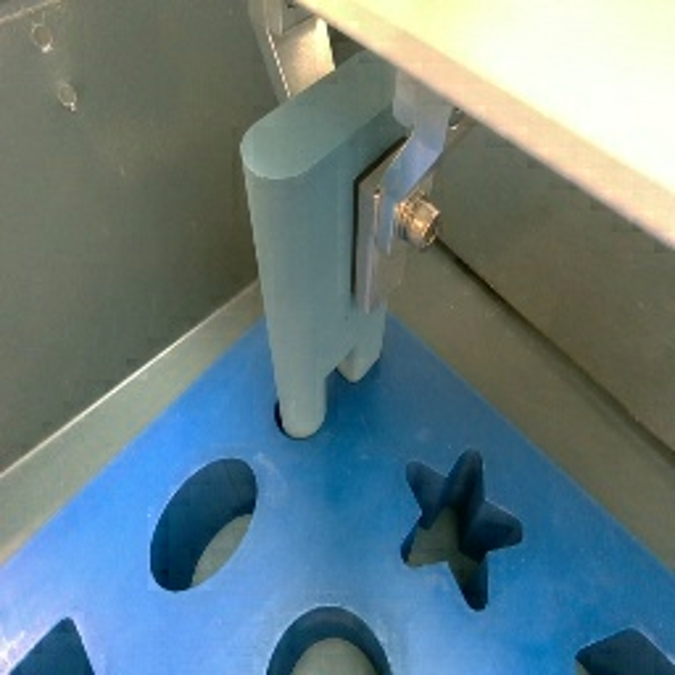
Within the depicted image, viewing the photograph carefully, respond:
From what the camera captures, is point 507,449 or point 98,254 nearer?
point 507,449

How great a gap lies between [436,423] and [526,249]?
0.12 m

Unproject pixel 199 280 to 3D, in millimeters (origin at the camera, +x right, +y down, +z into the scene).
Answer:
(-84, -27, 265)

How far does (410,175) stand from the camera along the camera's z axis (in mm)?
120

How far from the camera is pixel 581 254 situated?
0.24 m

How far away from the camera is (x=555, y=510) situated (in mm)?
170

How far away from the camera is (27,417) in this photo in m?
0.23

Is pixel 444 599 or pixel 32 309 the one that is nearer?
pixel 444 599

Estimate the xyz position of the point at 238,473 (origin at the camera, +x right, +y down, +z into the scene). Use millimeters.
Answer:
(-43, 48, 192)

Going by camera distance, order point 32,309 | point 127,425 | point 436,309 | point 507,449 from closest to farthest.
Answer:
point 507,449 → point 32,309 → point 127,425 → point 436,309

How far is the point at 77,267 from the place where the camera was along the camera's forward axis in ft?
0.72

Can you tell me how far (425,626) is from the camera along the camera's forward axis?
15.2 cm

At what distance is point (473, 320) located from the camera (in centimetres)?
26.5

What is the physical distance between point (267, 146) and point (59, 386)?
0.19 metres

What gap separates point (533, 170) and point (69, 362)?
0.29 metres

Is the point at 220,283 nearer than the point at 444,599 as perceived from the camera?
No

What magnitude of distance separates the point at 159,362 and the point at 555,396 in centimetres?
24.0

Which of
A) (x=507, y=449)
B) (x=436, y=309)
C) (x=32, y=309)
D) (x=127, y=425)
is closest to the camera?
(x=507, y=449)

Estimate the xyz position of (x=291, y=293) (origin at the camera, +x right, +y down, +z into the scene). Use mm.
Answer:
(-13, -11, 135)

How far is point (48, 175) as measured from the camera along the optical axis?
0.20m

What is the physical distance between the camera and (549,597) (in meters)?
0.15

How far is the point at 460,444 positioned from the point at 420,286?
0.11 metres

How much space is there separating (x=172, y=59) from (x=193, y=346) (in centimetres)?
12.5
